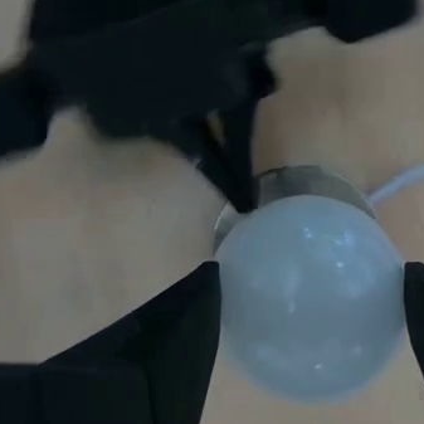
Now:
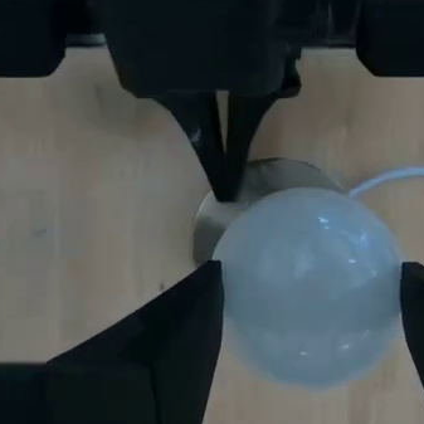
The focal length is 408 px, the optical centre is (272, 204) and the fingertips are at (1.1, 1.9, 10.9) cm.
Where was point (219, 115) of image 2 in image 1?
[213, 133]
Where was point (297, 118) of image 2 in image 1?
[292, 119]
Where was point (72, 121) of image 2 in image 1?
[83, 181]
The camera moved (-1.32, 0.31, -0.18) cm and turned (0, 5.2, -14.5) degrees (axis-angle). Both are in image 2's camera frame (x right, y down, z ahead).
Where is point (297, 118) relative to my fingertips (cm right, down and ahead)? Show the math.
In image 1: (292, 119)
Lens distortion: small
With the camera's turn undone = (292, 119) rotated by (0, -5.2, 14.5) degrees = (276, 122)
Disparity in x = 276 - 297 = -21 px
Pixels from centre = 276 - 272 = 4 px
Depth = (focal length * move right - pixels from centre * move ahead) / disparity = (408 * (-1.32) - 4 * (-0.18)) / (-21) = (-538.56 - (-0.72)) / (-21) = -537.84 / (-21) = 25.6 cm
Right of the camera = (x - centre x) * depth / focal length = (297 - 272) * 25.6 / 408 = 1.6 cm
Down from the camera = (y - centre y) * depth / focal length = (118 - 204) * 25.6 / 408 = -5.4 cm
Offset = (right, down, depth) - fingertips = (1.6, -5.4, 25.6) - (1.1, 1.9, 10.9) = (0.5, -7.3, 14.7) cm
Between the fingers? no
